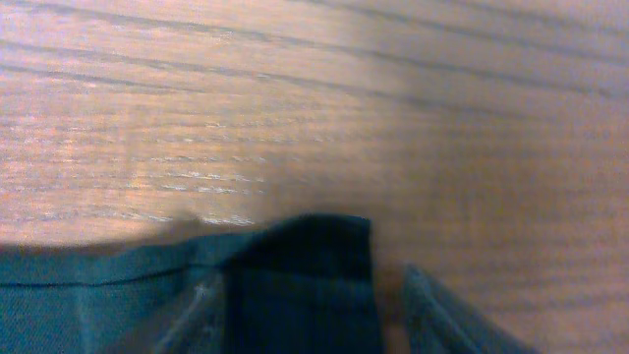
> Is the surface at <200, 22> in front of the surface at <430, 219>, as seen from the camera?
no
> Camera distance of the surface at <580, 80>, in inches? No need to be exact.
5 inches
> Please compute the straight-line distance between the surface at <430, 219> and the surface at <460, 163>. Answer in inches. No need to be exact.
1 inch
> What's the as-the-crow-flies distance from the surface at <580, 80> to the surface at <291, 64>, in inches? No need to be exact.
4 inches
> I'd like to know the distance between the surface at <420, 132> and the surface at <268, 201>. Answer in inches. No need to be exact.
2 inches
